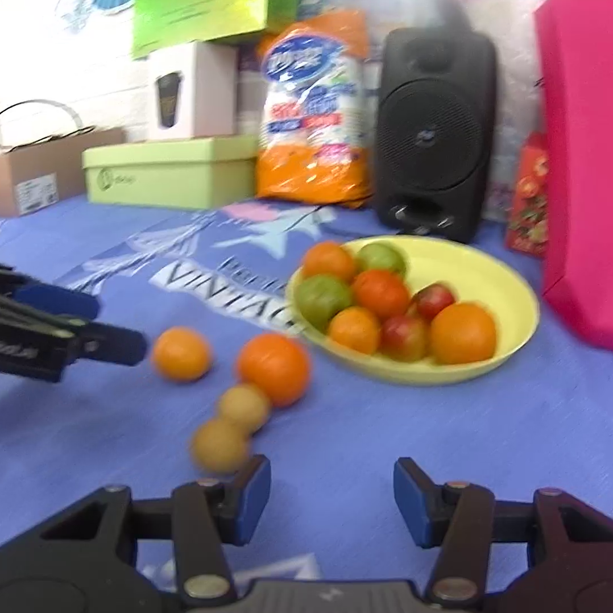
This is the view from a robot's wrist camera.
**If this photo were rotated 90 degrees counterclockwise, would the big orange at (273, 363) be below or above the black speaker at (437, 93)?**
Below.

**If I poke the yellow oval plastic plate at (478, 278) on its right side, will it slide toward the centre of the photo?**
Yes.

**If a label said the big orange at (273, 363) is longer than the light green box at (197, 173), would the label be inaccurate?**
Yes.

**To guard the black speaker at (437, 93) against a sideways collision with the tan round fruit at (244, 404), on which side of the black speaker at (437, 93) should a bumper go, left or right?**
Left.

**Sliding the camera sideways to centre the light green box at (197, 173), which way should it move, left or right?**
Left.

